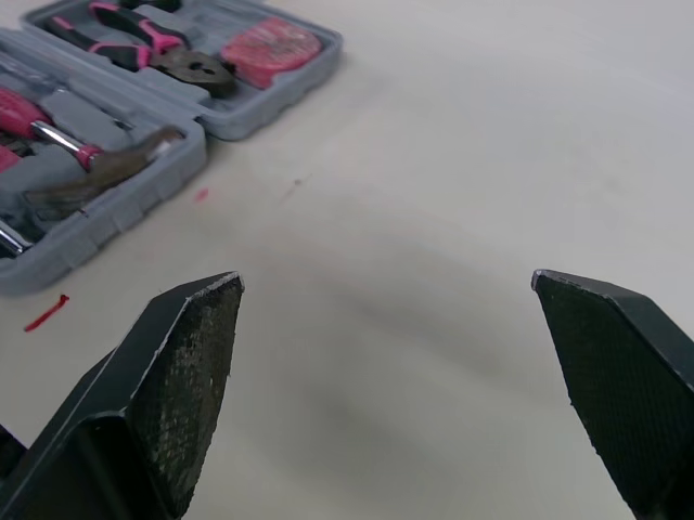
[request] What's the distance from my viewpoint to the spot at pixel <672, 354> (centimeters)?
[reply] 6.1 cm
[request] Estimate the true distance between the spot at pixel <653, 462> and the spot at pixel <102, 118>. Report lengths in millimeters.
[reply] 264 mm
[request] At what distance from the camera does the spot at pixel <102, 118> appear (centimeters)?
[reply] 22.6 cm
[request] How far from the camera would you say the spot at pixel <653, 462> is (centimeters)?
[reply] 6.3 cm
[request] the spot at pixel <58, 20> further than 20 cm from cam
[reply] yes
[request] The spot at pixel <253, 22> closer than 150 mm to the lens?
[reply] no
